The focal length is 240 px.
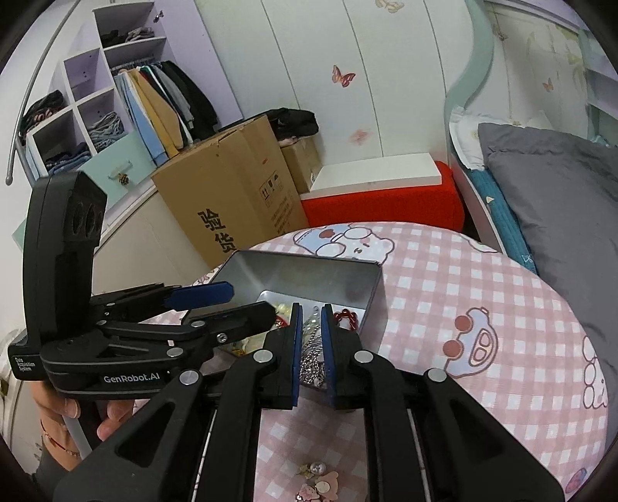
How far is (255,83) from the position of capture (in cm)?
105.9

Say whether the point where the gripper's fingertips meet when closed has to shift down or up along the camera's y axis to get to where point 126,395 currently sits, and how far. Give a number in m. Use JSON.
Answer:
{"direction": "down", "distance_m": 0.022}

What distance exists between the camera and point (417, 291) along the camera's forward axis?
203 millimetres

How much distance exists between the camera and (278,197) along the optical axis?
0.903 m

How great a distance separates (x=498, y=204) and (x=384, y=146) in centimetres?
72.9

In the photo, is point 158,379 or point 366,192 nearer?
point 158,379

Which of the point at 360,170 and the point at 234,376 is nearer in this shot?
the point at 234,376

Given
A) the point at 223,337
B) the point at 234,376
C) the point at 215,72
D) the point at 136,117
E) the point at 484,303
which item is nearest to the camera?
the point at 234,376

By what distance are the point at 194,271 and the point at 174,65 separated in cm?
114.0

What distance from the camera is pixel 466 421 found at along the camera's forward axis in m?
0.042

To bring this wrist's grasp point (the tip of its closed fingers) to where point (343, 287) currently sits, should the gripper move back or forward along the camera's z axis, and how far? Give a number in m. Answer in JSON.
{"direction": "forward", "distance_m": 0.065}

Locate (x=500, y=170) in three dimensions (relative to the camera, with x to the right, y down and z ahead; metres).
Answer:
(0.698, -0.292, 0.621)

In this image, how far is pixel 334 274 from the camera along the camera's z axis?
0.611 feet

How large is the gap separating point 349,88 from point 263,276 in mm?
1161

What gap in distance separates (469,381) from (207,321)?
0.596ft

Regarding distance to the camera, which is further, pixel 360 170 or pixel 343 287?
pixel 360 170

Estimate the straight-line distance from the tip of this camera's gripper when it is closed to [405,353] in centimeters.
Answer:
9.5

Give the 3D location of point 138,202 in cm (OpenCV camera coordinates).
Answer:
(-68.7, -19.9, 78.2)

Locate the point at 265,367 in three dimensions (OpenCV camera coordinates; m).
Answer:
(-0.014, 0.037, 0.069)

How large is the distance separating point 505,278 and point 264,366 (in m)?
0.232

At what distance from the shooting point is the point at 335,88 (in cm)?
101.0

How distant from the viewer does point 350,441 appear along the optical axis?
126mm

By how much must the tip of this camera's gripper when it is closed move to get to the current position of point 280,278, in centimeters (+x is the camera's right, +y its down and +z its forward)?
(-2.7, -1.0, 9.8)

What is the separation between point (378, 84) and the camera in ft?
3.068

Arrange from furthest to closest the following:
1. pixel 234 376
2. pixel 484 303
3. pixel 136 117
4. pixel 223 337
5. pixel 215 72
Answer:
pixel 215 72 > pixel 136 117 > pixel 484 303 > pixel 223 337 > pixel 234 376

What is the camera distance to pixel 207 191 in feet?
2.514

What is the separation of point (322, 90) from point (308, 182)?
1.672 ft
